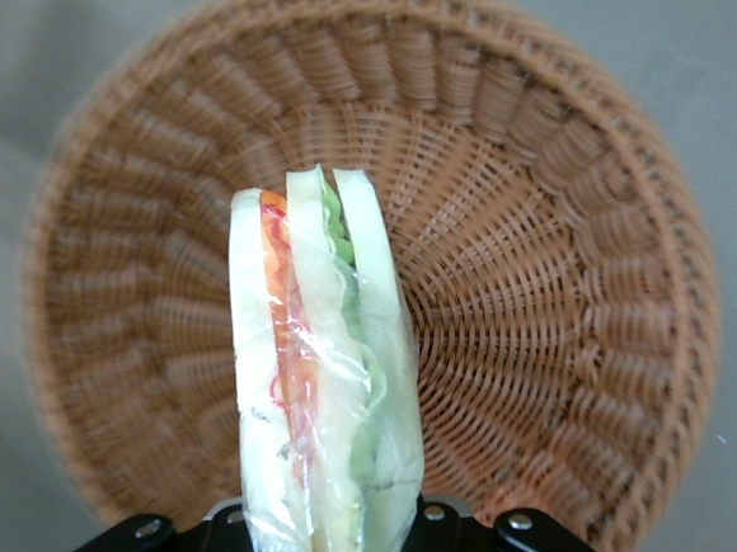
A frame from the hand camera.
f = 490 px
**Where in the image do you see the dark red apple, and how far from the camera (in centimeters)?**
There isn't a dark red apple in this view.

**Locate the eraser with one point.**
I'd need a view that shows the eraser, and this one doesn't.

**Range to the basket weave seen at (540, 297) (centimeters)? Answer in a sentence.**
The basket weave seen at (540, 297) has a depth from the camera of 23.0 cm.

